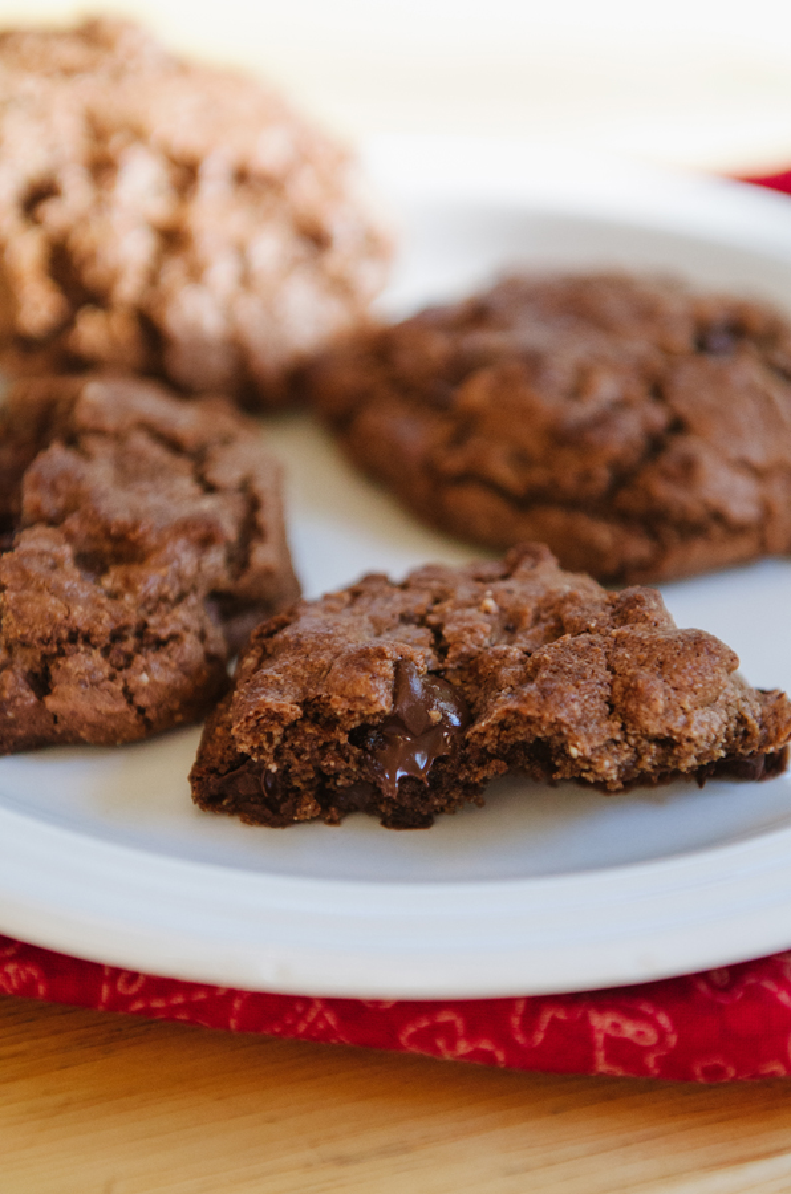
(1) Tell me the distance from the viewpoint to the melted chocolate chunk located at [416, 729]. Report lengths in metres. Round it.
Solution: Its depth is about 0.15 m.
